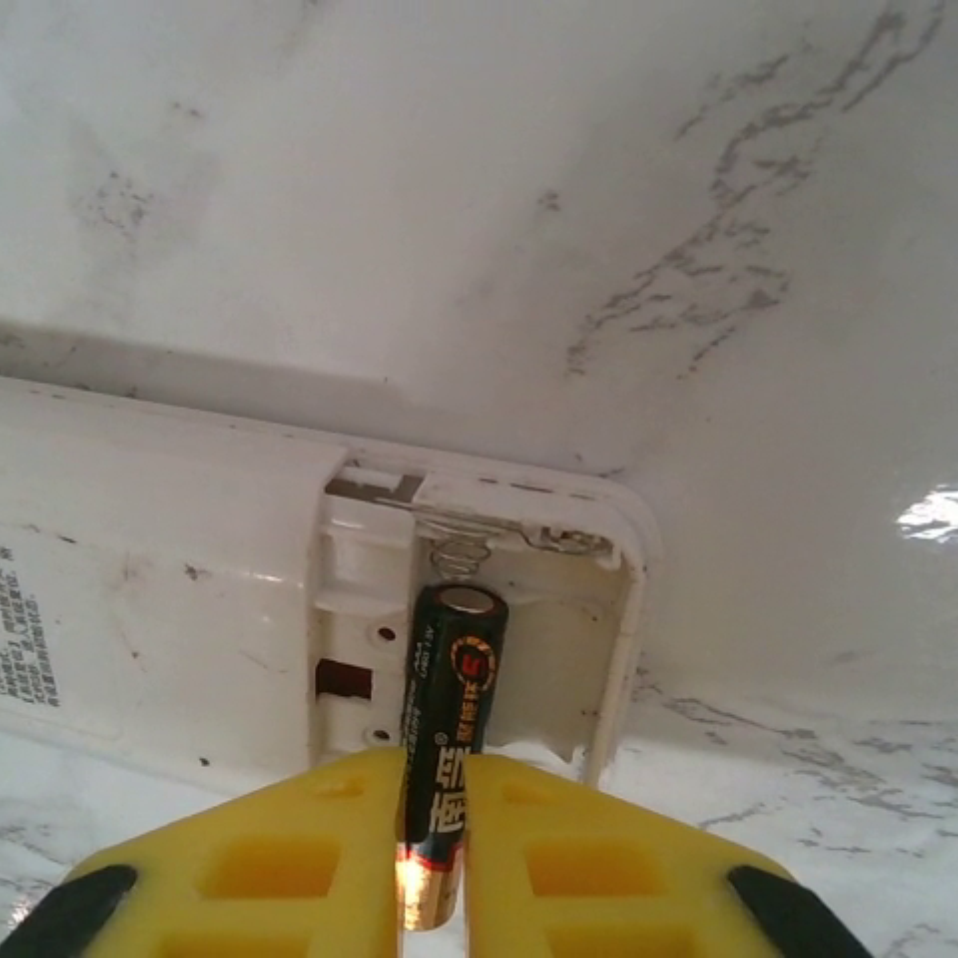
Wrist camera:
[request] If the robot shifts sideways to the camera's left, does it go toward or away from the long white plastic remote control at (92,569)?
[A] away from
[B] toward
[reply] [B]
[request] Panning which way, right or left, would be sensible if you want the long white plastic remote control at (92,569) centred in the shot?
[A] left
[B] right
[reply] [A]
